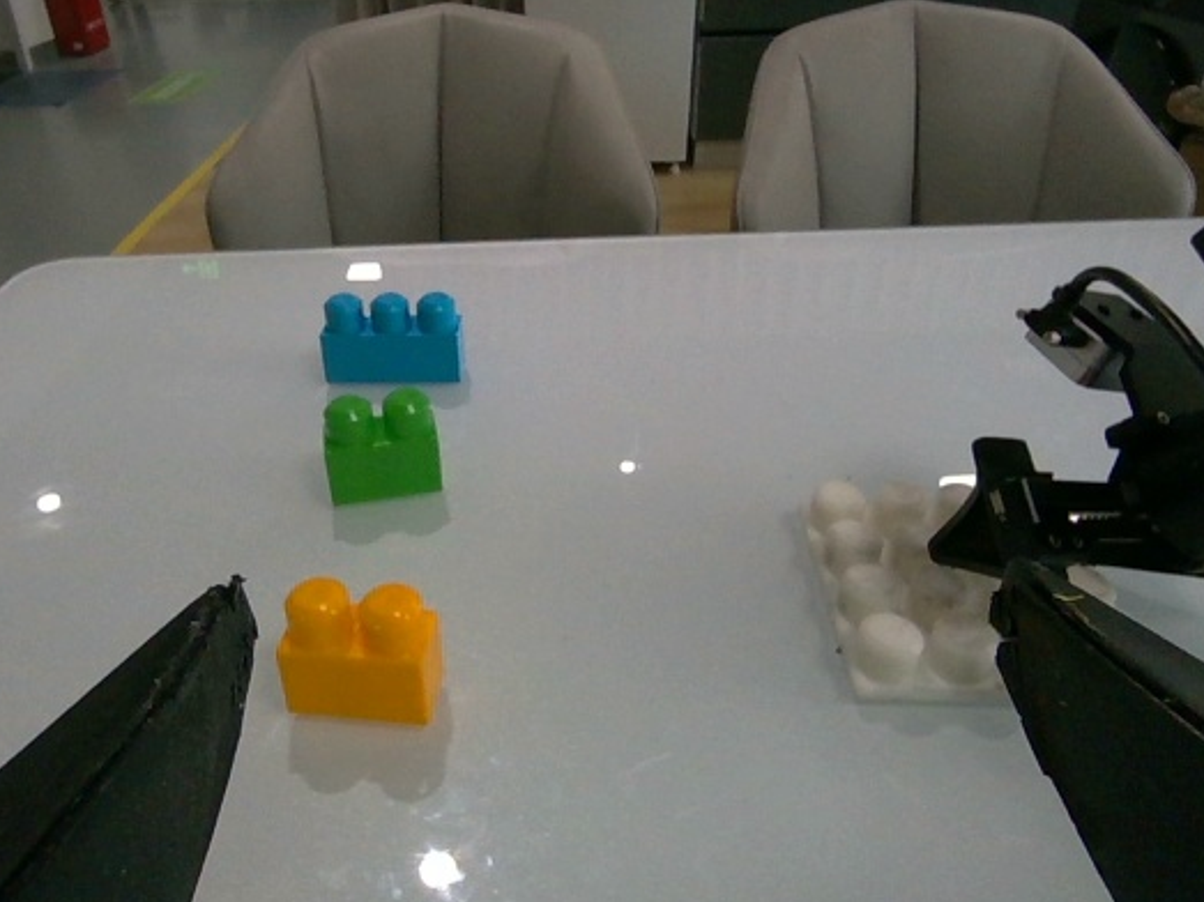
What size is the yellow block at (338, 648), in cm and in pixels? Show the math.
Physical size: about 6.9 cm
Edge pixels: (280, 643), (443, 657)
Apparent size = sqrt((443 - 280)^2 + (657 - 643)^2) = 164 px
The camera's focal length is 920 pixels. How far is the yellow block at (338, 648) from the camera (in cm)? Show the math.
Depth = focal length * physical size / apparent size = 920 * 6.9 / 164 = 38.7 cm
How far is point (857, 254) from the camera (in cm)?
84.6
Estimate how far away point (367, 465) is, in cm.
51.8
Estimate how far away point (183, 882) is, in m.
0.084
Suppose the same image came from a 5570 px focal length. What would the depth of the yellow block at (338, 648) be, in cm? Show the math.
Depth = focal length * physical size / apparent size = 5570 * 6.9 / 164 = 234.3 cm
